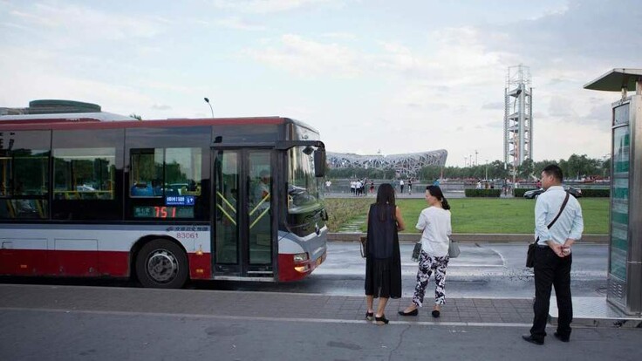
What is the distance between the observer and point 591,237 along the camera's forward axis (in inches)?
607

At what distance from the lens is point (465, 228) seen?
1830 centimetres

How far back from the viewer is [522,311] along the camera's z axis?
7031mm

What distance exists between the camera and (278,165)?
8898 millimetres

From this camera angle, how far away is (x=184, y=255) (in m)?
9.19

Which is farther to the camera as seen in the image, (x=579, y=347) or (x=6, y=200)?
(x=6, y=200)

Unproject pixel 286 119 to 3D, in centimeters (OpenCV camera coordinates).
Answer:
(-54, -96, 904)

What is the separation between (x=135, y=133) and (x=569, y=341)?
7.07 meters

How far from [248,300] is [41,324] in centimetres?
259

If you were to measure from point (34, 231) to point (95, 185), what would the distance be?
4.37 feet

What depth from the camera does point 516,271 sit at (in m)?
11.0

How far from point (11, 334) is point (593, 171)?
8420 centimetres

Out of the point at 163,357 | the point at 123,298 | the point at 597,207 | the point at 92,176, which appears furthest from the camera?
the point at 597,207

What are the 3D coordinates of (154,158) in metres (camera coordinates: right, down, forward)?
(-2.70, -0.36, 9.31)

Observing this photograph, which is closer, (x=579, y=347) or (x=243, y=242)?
(x=579, y=347)

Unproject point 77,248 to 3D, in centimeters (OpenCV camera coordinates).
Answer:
(-401, 111, 943)

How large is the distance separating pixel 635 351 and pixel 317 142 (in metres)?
5.22

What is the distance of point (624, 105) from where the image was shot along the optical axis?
6.86 metres

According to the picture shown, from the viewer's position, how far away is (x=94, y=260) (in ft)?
30.8

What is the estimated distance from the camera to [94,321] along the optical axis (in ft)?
22.4

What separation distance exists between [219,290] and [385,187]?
3.64 m

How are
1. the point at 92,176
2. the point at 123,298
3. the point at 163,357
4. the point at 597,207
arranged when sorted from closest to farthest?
the point at 163,357, the point at 123,298, the point at 92,176, the point at 597,207

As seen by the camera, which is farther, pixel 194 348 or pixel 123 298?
pixel 123 298
